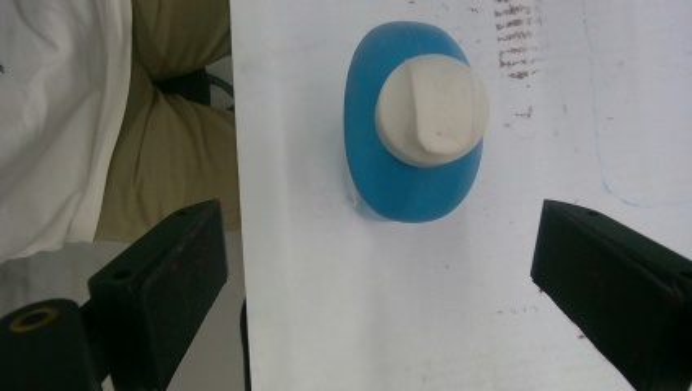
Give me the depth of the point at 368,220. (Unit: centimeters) 29.2 cm.
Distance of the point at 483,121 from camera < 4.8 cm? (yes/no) No.
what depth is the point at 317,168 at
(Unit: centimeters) 29.4 cm.
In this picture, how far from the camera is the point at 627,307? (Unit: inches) 2.7 in.
